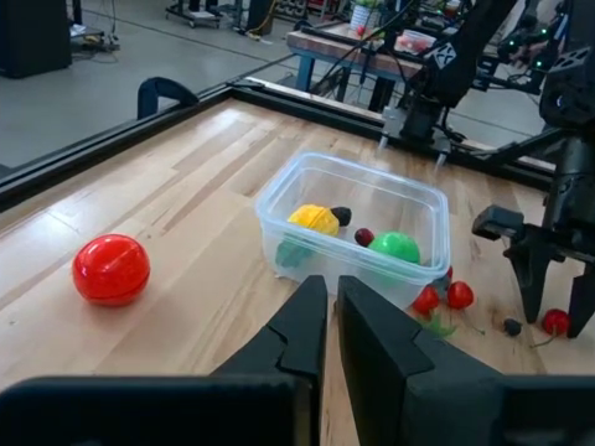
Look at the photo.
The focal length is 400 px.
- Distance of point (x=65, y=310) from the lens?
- 29.5 centimeters, roughly.
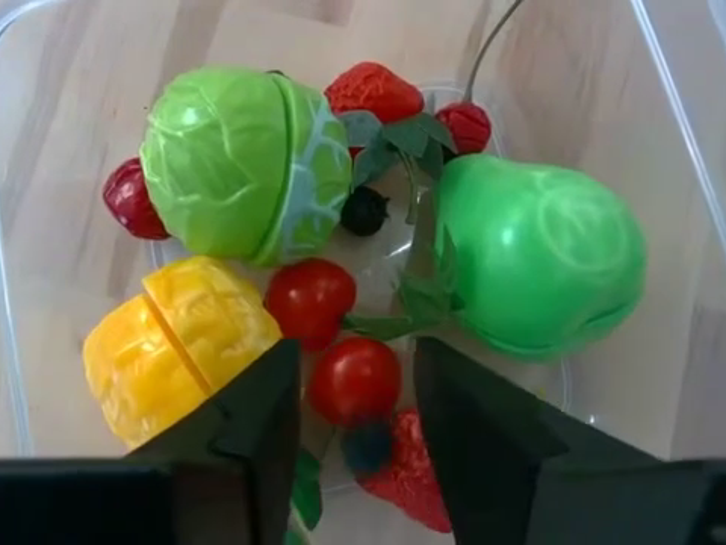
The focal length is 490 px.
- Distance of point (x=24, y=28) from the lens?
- 16.0 centimeters, roughly.
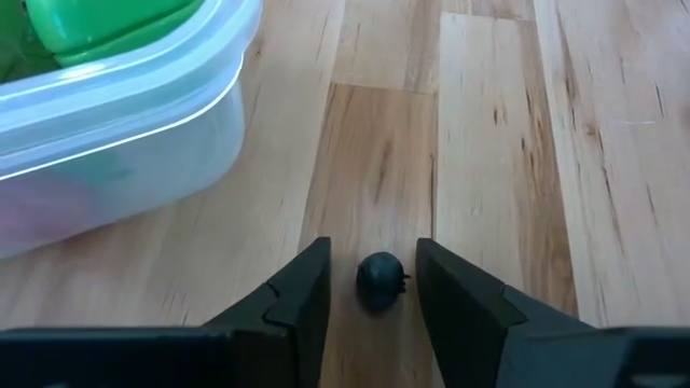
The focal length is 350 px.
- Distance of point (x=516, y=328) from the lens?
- 5.7 centimeters, roughly.
